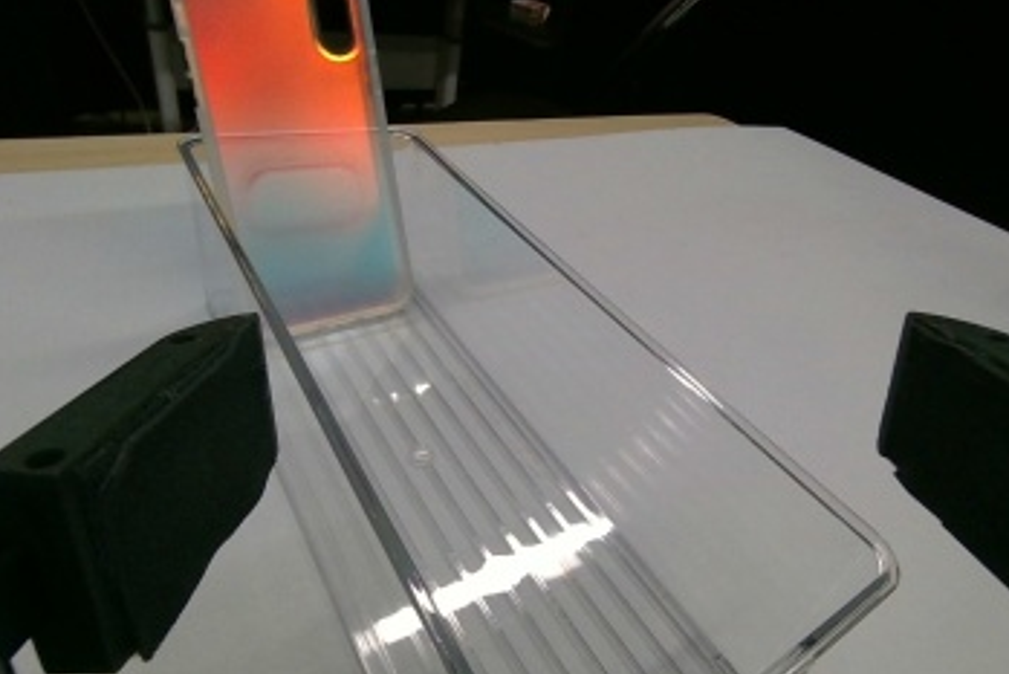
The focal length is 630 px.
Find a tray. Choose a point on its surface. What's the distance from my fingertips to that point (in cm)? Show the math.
Where the fingertips would meet: pixel (593, 346), depth: about 11.2 cm
Tray: pixel (570, 530), depth: about 21.8 cm
Forward = object depth - fingertip depth = 21.8 - 11.2 = 10.6 cm
Right of the fingertips: about 0.2 cm
Down from the fingertips: about 6.6 cm
Straight-line distance = sqrt(forward^2 + right^2 + down^2) = sqrt(10.6^2 + 0.2^2 + 6.6^2) = 12.5 cm
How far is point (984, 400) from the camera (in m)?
0.08
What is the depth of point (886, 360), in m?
0.35
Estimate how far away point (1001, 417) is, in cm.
7.3
